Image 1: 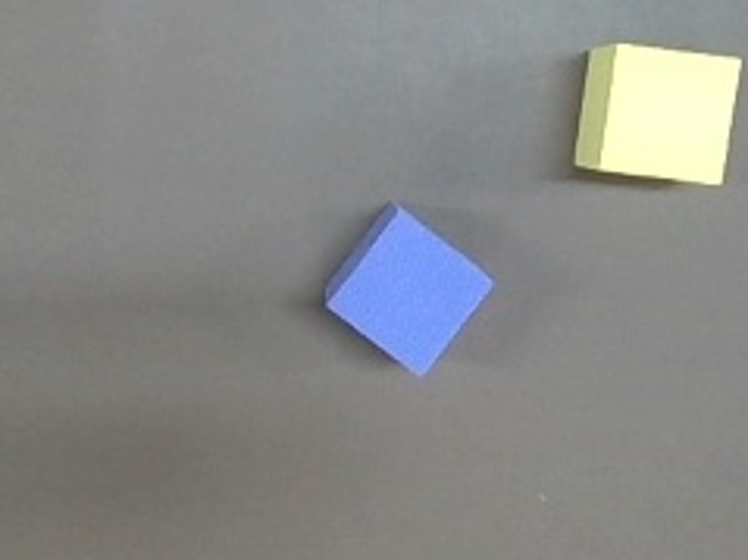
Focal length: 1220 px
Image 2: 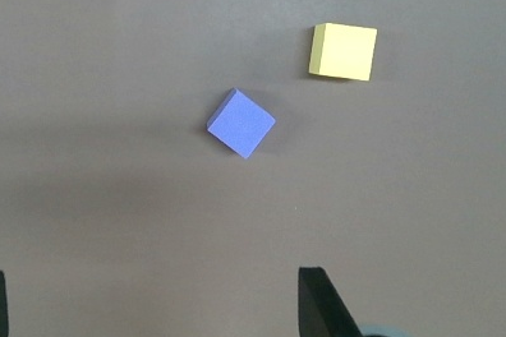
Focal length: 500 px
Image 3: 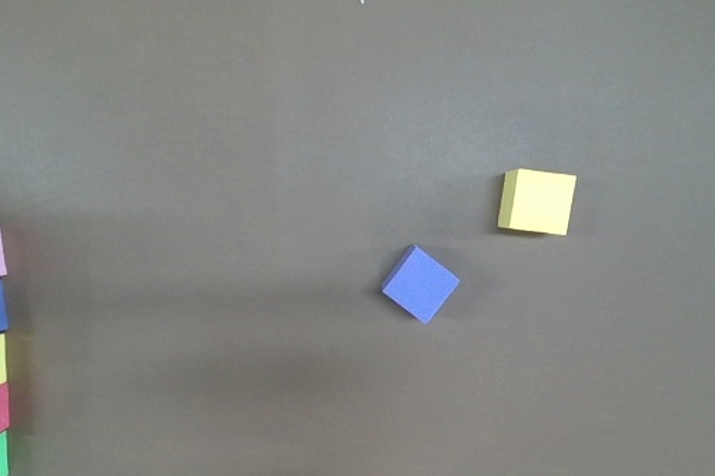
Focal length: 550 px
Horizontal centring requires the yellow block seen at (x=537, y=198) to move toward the left.
